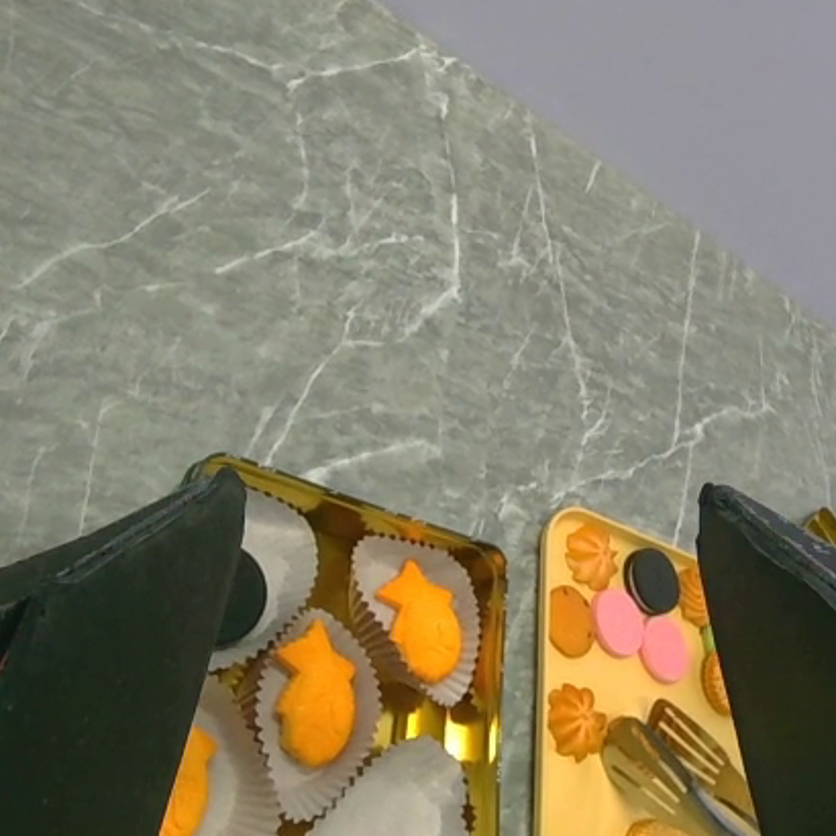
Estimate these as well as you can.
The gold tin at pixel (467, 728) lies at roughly 39.9 centimeters from the camera.
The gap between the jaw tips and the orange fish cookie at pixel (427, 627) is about 28.4 centimeters.
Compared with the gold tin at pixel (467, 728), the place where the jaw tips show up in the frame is higher.
